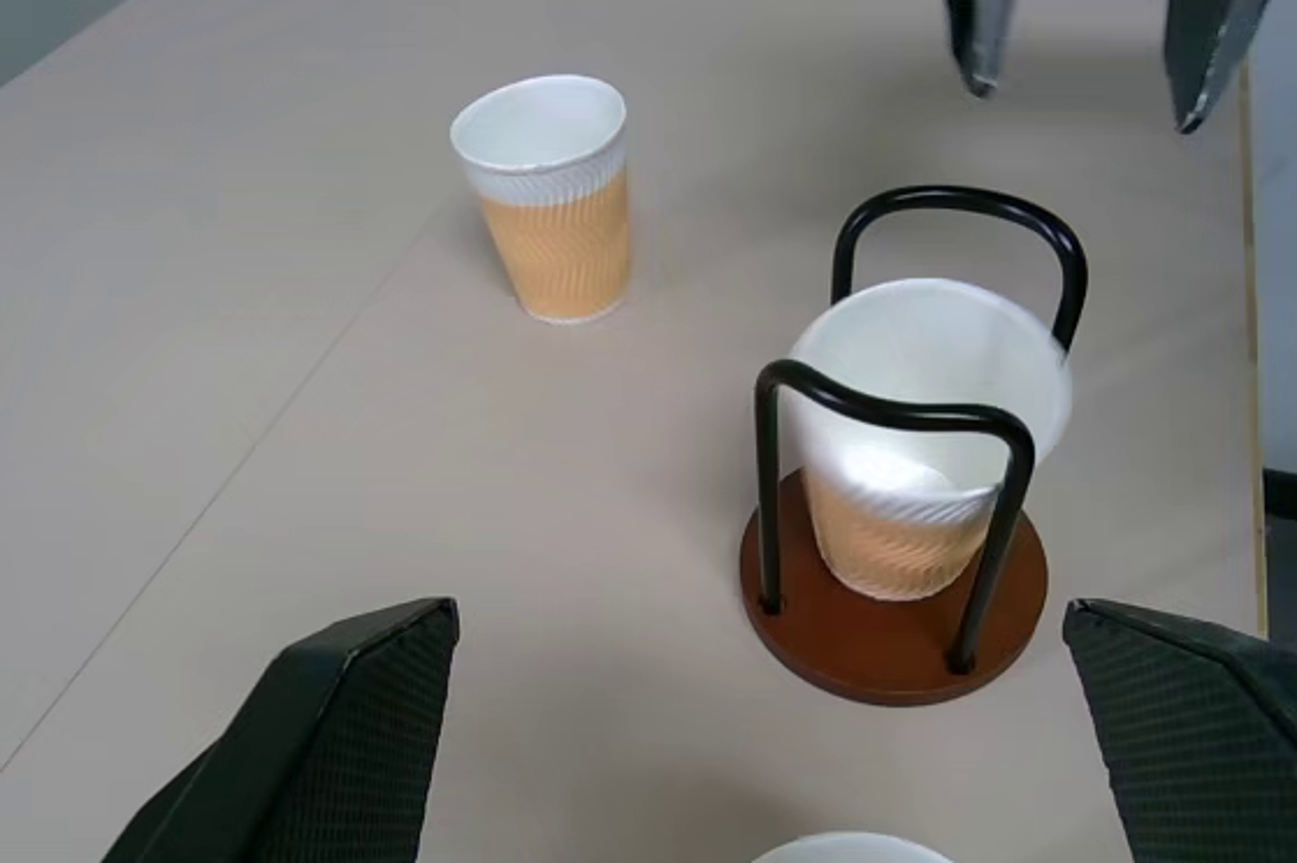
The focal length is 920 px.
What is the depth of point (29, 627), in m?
0.36
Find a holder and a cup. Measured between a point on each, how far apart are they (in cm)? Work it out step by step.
Holder: at (873, 650), depth ≈ 30.3 cm
Cup: at (541, 149), depth ≈ 39.1 cm
Difference in the image plane ≈ 24.0 cm
Depth difference = 39.1 - 30.3 = 8.8 cm
Total distance = sqrt(difference in the image plane^2 + depth difference^2) = sqrt(24.0^2 + 8.8^2) = 25.6 cm
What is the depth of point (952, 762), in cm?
28.6
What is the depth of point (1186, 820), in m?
0.08
